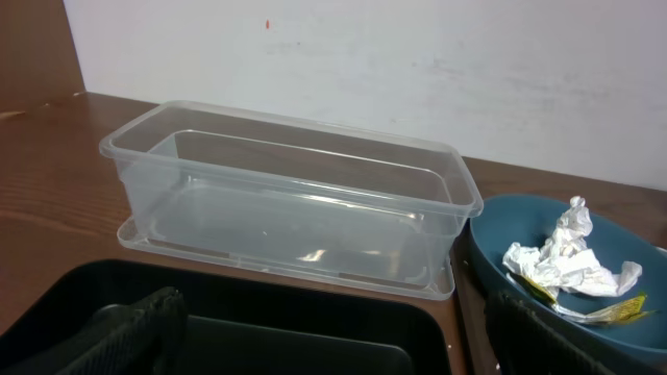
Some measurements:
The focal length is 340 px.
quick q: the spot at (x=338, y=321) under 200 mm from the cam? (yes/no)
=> No.
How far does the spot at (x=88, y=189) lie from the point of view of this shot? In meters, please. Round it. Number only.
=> 0.39
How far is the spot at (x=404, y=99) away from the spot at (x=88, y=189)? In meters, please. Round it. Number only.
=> 0.48
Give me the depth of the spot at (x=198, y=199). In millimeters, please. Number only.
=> 294
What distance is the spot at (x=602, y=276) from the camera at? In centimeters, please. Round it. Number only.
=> 33
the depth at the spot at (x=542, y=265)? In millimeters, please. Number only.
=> 333
